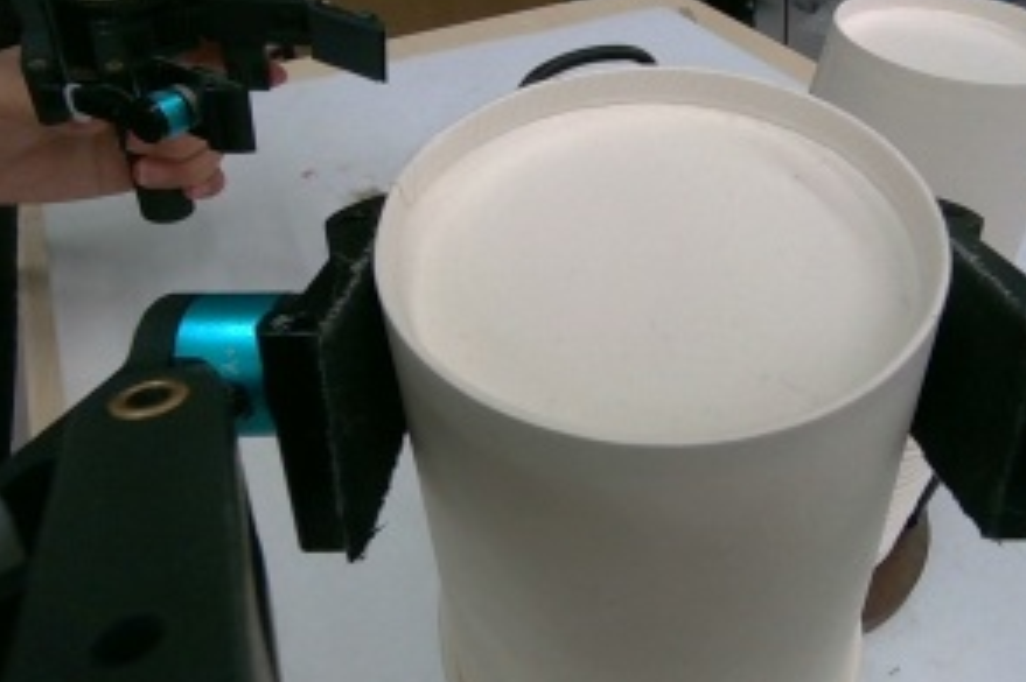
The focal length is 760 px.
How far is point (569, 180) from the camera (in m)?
0.092
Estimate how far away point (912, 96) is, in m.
0.161
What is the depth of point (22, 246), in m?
0.416
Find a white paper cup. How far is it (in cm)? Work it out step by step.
Location: (656, 278)
Edge pixels: (400, 386), (919, 386)
Size in pixels = 919 - 400 = 519 px
Physical size ~ 5.1 cm
Depth = focal length * physical size / size in pixels = 760 * 5.1 / 519 = 7.5 cm
